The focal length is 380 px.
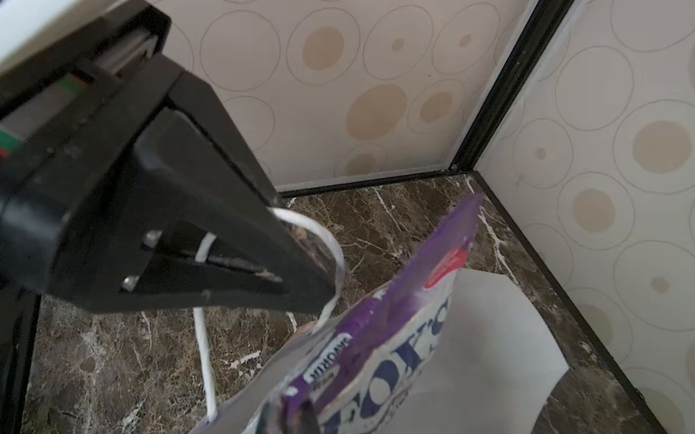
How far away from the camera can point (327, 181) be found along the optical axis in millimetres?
711

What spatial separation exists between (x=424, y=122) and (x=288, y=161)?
0.249 metres

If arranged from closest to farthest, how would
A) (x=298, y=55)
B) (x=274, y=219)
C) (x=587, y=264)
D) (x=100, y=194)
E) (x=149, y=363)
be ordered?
(x=100, y=194) → (x=274, y=219) → (x=149, y=363) → (x=298, y=55) → (x=587, y=264)

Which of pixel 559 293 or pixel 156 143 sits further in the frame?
pixel 559 293

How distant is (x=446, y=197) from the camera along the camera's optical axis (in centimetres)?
69.0

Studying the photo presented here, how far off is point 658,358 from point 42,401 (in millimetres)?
739

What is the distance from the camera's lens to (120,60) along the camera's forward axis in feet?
0.338

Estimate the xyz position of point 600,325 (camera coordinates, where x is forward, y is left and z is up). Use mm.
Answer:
(609, -353, -144)

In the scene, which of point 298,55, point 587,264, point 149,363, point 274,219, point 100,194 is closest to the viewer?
point 100,194

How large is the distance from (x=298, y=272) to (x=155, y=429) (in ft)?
1.240

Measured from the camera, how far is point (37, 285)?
0.065 metres

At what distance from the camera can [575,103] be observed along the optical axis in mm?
591

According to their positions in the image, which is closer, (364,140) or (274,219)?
(274,219)

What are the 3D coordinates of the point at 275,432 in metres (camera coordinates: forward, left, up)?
(0.079, 0.016, -0.043)

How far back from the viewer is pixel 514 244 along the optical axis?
65.7 cm

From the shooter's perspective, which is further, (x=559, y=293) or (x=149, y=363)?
(x=559, y=293)

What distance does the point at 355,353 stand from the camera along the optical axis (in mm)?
105

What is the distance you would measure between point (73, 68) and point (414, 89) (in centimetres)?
58.8

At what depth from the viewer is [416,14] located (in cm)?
52.1

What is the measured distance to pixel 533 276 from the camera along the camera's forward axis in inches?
24.60

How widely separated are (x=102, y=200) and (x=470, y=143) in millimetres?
737

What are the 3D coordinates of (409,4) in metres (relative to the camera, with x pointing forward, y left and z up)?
(0.505, -0.078, 0.262)

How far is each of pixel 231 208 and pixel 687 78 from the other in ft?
1.861
